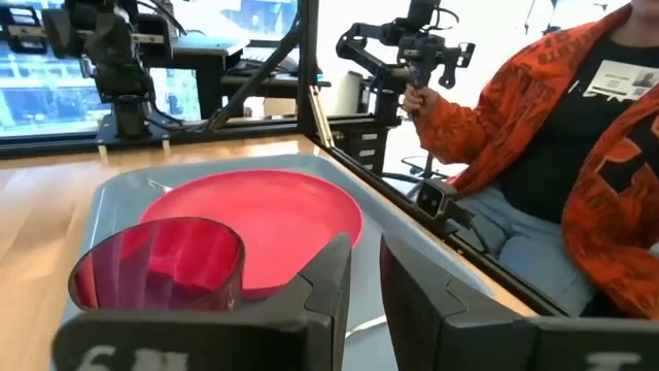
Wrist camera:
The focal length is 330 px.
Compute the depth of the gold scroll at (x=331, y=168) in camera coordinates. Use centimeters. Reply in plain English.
I don't see any gold scroll in this image.
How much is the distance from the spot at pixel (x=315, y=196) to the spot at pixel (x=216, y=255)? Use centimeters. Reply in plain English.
Roughly 27.1cm.
